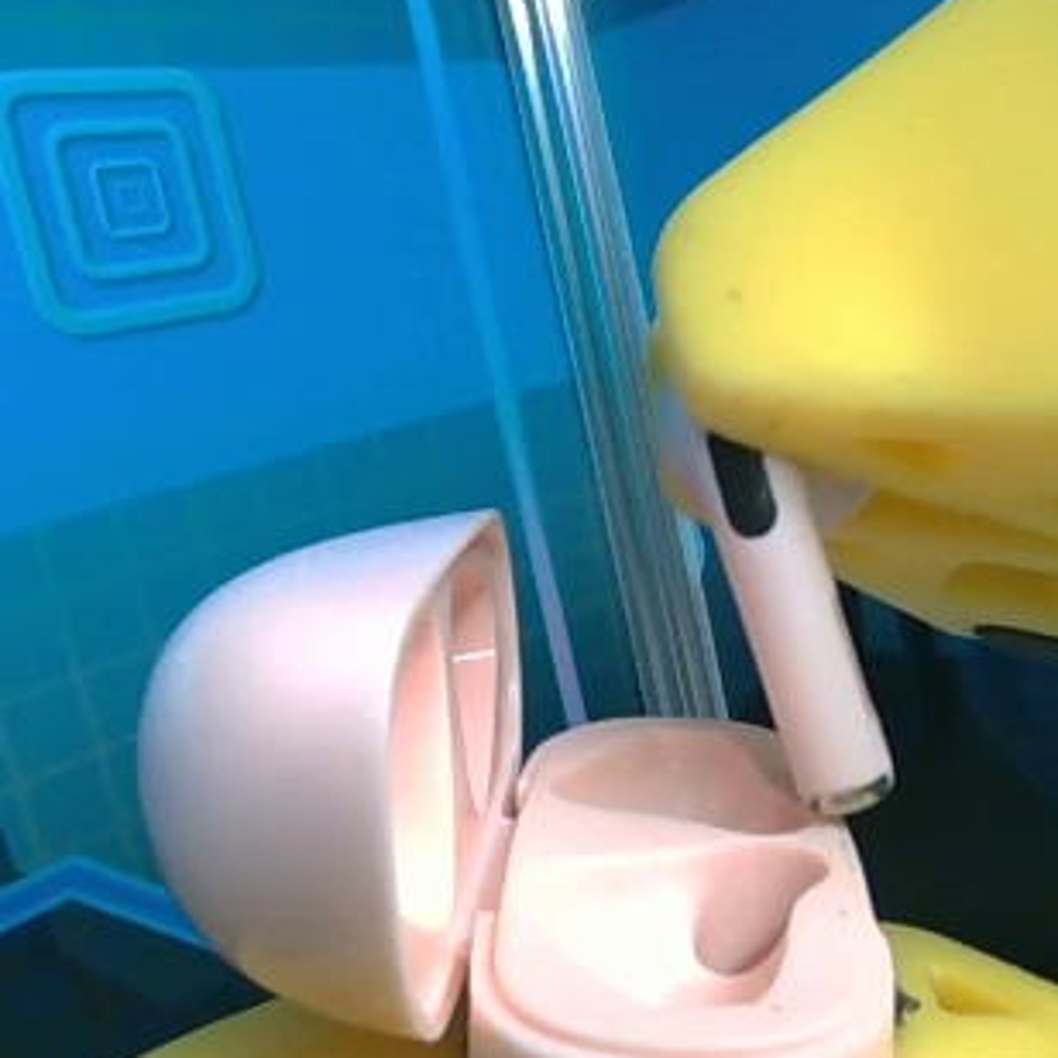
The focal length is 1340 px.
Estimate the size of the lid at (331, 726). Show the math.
Physical size ≈ 2.8 cm
Edge pixels: (331, 541), (331, 1015)
Size in pixels = 1015 - 541 = 474 px
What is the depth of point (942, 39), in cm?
7.5
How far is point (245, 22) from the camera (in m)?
0.655
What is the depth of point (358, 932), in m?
0.069
